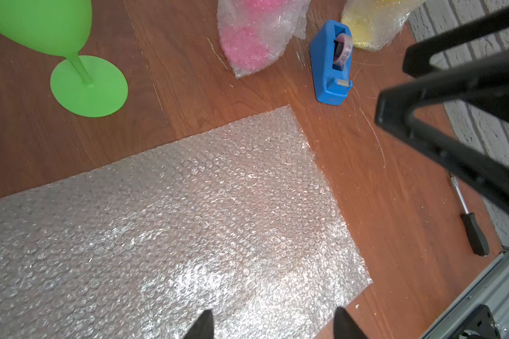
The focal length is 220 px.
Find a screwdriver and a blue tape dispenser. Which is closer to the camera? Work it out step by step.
Screwdriver: at (478, 240), depth ≈ 43.9 cm
Blue tape dispenser: at (331, 43), depth ≈ 34.4 cm
Depths: 34.4 < 43.9
Closer to the camera: blue tape dispenser
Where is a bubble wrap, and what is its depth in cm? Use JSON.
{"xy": [207, 223], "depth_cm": 27.7}
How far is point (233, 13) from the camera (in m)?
0.27
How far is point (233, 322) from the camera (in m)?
0.27
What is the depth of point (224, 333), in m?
0.26
